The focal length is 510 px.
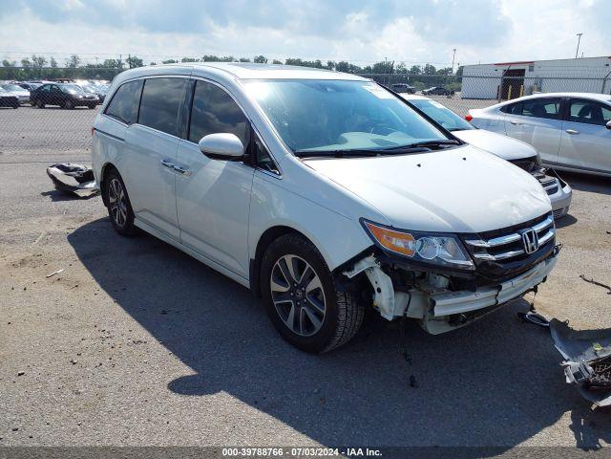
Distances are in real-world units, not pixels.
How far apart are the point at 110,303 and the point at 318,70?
2780 mm

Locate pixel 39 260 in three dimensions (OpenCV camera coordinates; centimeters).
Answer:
(-272, 32, 522)

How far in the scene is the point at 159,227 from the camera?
4.87 m

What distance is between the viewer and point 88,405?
294 cm

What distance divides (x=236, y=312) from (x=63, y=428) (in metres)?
1.59

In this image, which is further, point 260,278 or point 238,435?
point 260,278

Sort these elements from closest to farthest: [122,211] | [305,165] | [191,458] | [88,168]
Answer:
[191,458], [305,165], [122,211], [88,168]

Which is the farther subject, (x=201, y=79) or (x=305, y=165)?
(x=201, y=79)

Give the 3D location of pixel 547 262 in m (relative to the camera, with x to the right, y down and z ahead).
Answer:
(1.66, 0.23, 3.50)

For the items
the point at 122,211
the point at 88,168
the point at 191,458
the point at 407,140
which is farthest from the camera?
the point at 88,168

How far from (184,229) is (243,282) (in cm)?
90

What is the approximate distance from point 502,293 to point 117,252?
3939 mm

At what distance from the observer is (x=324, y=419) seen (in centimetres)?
284

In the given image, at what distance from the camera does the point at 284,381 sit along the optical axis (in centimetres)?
319

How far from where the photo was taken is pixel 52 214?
6.84 meters

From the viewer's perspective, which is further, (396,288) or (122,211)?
(122,211)

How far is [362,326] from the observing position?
12.8 feet

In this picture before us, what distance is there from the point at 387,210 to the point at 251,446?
1.47 meters

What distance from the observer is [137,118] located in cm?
516

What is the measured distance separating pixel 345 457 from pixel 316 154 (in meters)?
1.92

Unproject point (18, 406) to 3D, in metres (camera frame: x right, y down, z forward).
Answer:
(-1.65, 1.02, 2.94)

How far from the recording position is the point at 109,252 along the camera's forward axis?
17.8ft

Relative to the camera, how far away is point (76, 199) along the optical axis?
7621 millimetres
